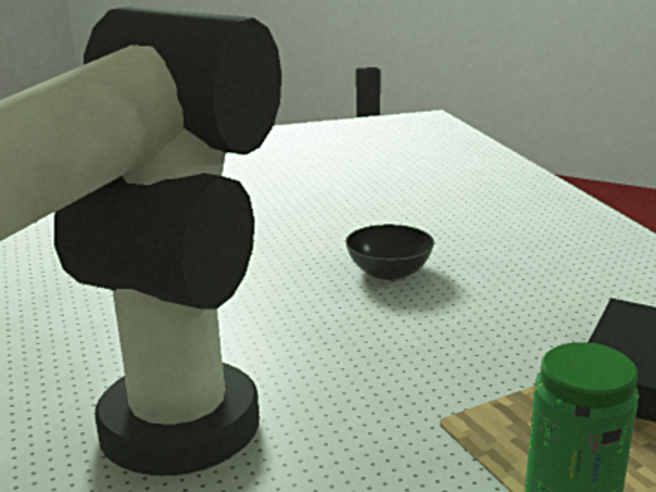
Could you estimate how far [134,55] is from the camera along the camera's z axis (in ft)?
2.217

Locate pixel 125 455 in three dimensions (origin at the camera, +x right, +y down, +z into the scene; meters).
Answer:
(-0.171, 0.179, 0.749)

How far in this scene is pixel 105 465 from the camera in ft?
2.521

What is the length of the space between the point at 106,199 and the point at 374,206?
674 millimetres

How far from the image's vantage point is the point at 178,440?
2.428ft

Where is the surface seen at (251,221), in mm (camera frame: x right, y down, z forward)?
(-65, -21, 749)

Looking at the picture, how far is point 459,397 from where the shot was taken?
845 mm

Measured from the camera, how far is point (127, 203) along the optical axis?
68.6 cm

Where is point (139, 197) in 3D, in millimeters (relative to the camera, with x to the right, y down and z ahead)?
(-144, -37, 684)

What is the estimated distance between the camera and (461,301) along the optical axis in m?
1.030

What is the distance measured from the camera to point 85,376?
0.903m

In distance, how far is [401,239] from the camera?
3.746 feet

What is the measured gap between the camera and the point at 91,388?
2.894ft
